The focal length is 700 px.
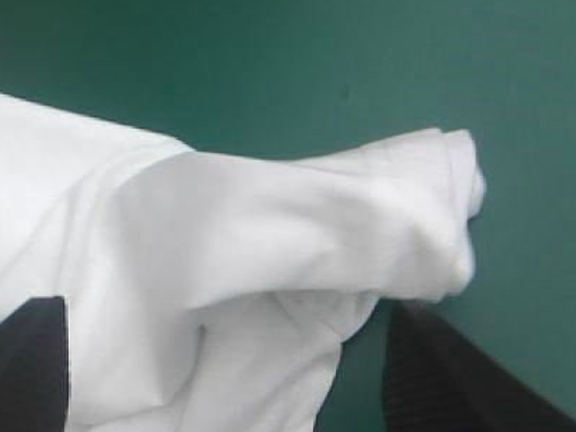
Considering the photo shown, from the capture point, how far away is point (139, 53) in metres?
0.295

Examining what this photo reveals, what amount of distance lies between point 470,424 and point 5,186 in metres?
0.237

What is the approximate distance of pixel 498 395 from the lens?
93 mm

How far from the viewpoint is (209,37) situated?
292 millimetres

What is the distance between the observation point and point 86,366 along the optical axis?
0.804 ft

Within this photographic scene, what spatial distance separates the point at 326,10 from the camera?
0.286m

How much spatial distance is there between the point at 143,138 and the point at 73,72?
4.9 cm

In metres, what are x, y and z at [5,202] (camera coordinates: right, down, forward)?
(-0.114, -0.005, 0.277)

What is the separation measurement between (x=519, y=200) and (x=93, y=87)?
17.5 cm

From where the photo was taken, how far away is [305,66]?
0.281 m

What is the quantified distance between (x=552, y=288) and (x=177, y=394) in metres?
0.132

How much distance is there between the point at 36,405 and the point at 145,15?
0.230m

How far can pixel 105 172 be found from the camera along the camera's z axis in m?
0.272

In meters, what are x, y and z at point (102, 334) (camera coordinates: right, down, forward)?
(-0.065, 0.042, 0.248)

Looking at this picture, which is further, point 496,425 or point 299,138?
point 299,138

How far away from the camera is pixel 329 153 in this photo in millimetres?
270

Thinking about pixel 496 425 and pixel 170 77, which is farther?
pixel 170 77

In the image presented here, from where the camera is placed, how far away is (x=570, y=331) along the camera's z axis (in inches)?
9.58

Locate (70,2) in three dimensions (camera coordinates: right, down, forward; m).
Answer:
(-0.098, -0.097, 0.307)

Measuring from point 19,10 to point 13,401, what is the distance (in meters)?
0.263
